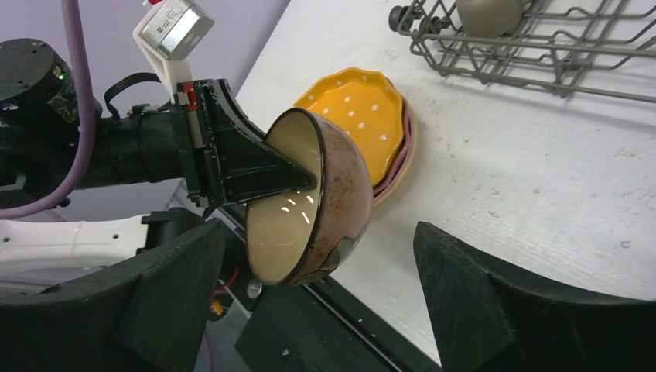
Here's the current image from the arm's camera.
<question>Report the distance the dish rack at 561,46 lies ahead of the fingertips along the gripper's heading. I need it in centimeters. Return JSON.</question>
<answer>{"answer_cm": 21.7}</answer>
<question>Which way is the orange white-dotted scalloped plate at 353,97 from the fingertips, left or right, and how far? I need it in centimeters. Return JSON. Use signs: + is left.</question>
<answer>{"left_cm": -4.1}</answer>
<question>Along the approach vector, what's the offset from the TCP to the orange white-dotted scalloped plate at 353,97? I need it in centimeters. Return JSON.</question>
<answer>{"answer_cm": 29.3}</answer>
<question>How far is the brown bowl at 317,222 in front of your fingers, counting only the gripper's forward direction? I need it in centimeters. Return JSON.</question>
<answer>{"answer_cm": 2.5}</answer>
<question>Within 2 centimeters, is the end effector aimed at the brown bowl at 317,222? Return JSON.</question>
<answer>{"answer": false}</answer>
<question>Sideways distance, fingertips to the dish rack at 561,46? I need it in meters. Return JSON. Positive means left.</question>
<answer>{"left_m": -0.224}</answer>
